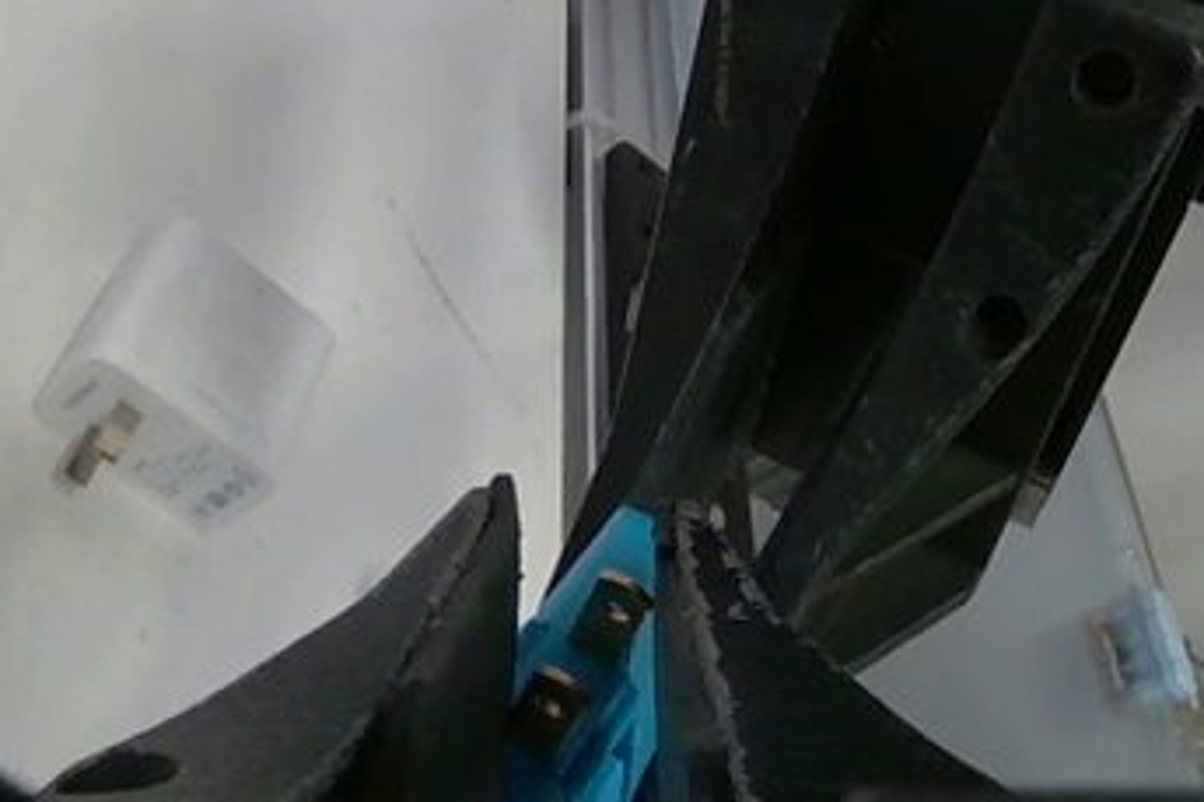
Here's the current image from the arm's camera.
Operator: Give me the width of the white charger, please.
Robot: 53 millimeters
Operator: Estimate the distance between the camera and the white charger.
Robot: 317 millimeters
